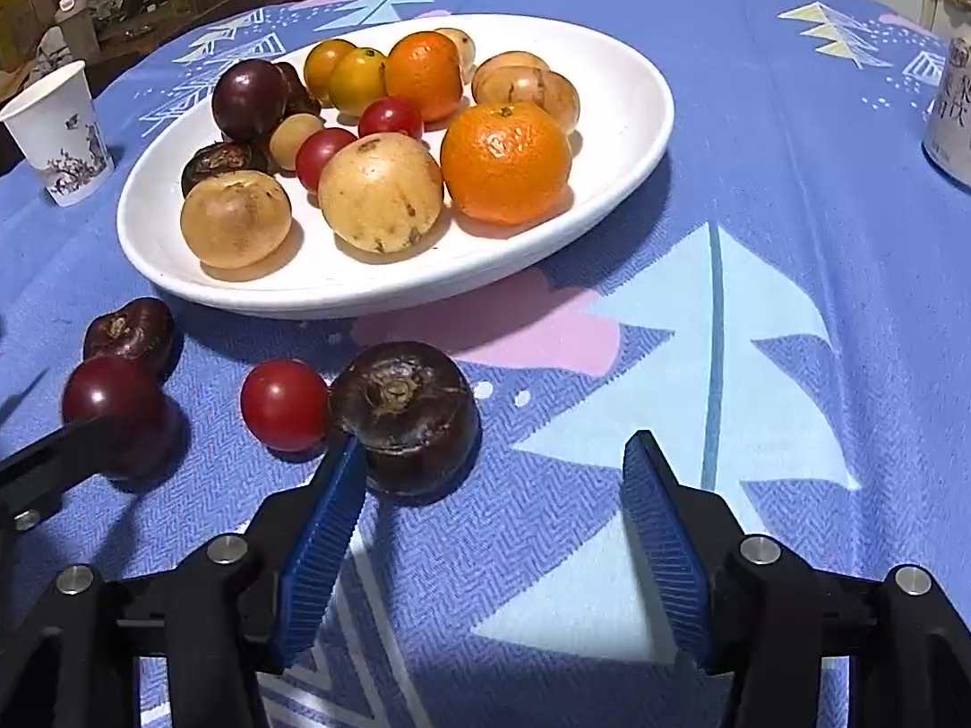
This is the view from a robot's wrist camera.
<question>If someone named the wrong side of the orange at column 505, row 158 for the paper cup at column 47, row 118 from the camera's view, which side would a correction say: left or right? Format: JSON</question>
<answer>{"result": "left"}</answer>
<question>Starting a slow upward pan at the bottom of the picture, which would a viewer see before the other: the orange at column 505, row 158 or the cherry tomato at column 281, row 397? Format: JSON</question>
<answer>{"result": "the cherry tomato"}</answer>
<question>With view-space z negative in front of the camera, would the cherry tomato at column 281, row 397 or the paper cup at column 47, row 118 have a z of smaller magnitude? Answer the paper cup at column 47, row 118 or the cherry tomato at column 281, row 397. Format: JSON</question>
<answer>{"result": "the cherry tomato"}</answer>
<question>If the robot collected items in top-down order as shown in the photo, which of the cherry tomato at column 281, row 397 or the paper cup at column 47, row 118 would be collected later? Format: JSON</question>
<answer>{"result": "the cherry tomato"}</answer>
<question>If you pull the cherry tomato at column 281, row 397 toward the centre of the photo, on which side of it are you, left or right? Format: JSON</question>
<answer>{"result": "right"}</answer>
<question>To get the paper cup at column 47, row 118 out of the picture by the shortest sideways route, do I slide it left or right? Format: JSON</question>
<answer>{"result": "left"}</answer>
